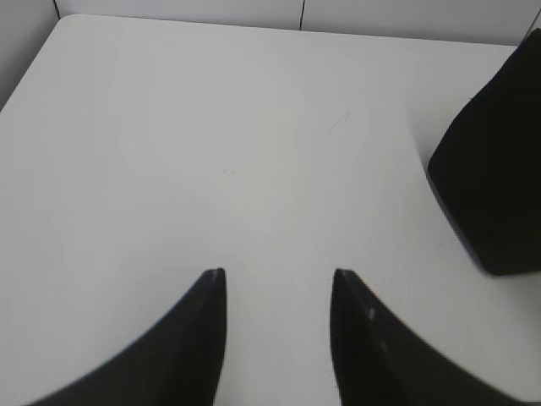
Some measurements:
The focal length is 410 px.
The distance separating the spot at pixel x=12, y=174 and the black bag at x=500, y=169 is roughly 482mm.
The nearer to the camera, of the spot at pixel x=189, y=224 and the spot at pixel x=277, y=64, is the spot at pixel x=189, y=224.
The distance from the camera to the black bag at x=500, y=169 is 380mm.
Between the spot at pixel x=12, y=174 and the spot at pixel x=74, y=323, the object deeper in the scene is the spot at pixel x=12, y=174.
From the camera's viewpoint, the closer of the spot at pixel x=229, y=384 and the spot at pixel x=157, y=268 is the spot at pixel x=229, y=384.
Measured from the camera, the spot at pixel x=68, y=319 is 343mm away.
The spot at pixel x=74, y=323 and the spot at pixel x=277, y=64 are 434mm apart.
